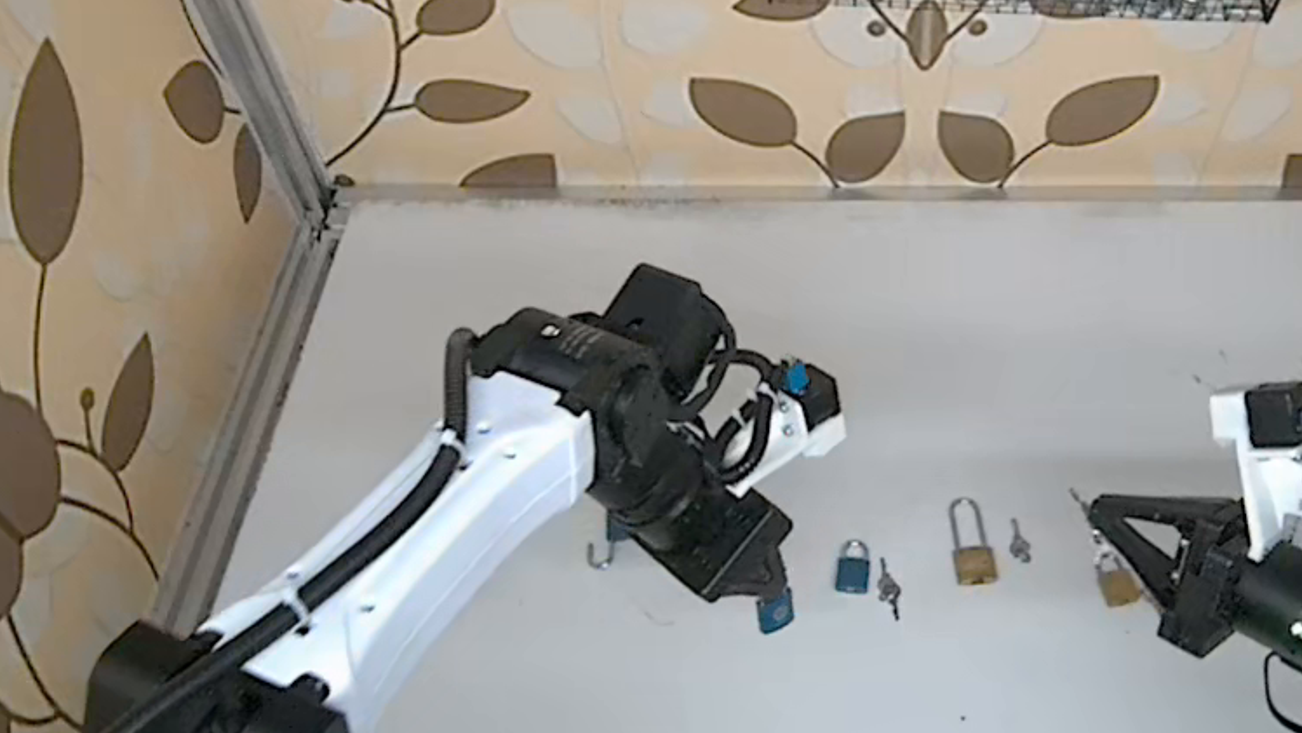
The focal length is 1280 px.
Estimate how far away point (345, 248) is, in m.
1.21
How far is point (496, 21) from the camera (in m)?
1.12
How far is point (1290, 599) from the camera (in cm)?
67.1
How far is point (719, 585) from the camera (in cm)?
70.9
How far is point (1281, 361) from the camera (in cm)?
109.2
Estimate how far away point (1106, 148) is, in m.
1.24
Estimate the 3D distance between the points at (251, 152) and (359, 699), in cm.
87.4
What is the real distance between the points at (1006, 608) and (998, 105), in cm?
47.6
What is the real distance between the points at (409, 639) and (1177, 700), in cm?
57.6
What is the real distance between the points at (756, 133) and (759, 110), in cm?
2.6
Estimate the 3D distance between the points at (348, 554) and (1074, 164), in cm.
89.3
